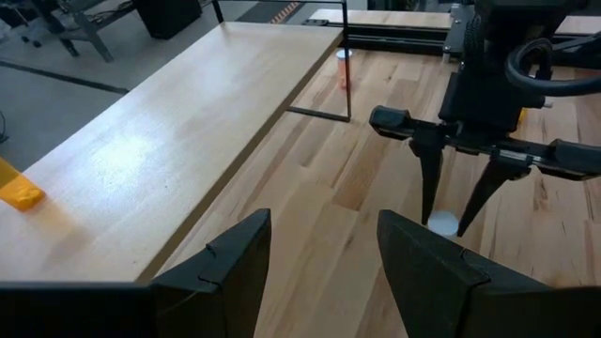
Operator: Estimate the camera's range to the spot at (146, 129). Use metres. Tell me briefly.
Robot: The camera sees the spot at (146, 129) at a depth of 0.3m.
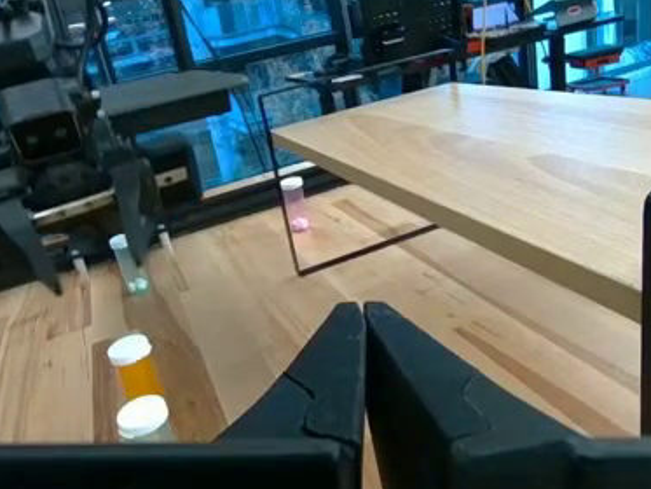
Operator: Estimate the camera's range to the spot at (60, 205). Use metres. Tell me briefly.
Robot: The camera sees the spot at (60, 205) at a depth of 0.4m.
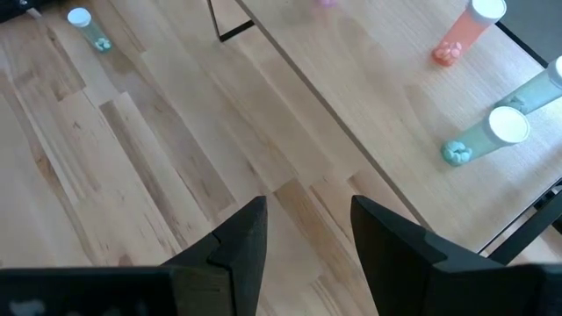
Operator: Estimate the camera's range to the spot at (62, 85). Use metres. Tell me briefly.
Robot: The camera sees the spot at (62, 85) at a depth of 0.4m.
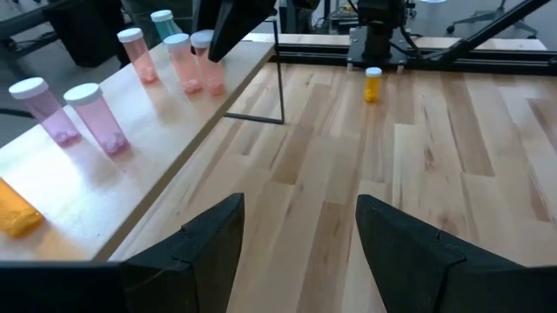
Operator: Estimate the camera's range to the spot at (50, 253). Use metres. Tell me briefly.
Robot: The camera sees the spot at (50, 253) at a depth of 0.2m.
